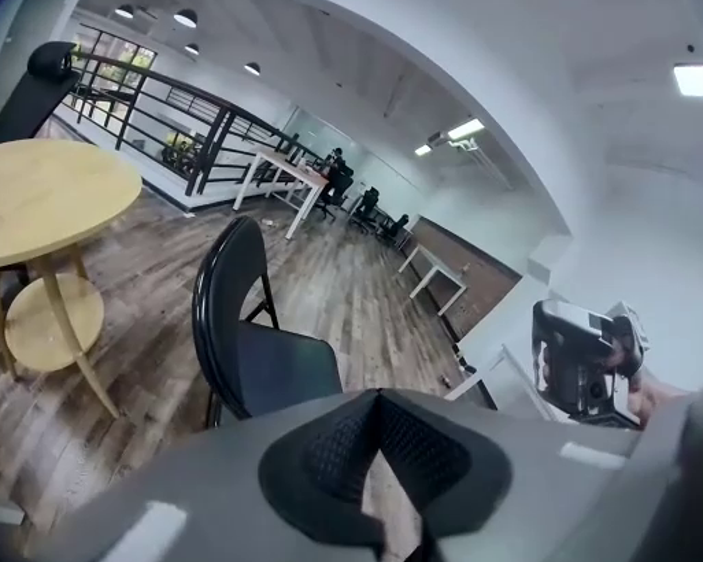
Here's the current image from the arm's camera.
What's the camera depth reading for the surface at [477, 281], in m? Format: JSON
Answer: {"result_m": 3.09}
Is the camera closer to the surface at [448, 150] than to the surface at [504, 283]? Format: JSON
Answer: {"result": false}
Is it the case that the surface at [387, 287] is closer to the camera than the surface at [252, 118]? Format: JSON
Answer: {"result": false}
